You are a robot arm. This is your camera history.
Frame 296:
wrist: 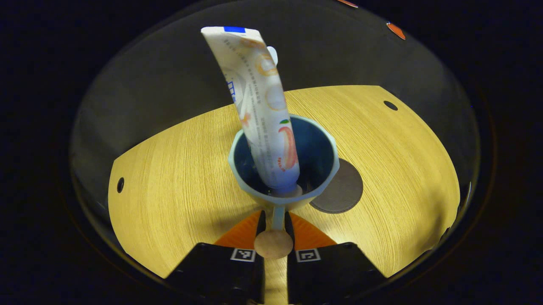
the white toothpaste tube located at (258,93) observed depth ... 77 mm
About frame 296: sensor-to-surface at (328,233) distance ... 155 mm
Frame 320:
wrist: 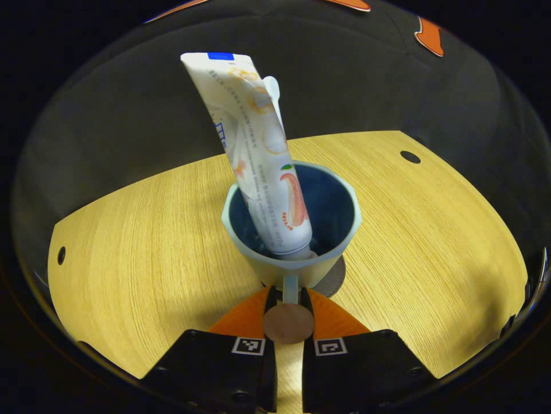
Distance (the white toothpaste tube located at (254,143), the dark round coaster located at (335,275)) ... 170 mm
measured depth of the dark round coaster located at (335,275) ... 179 mm
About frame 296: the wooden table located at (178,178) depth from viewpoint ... 225 mm
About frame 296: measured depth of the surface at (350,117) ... 284 mm
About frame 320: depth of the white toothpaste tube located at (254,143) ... 89 mm
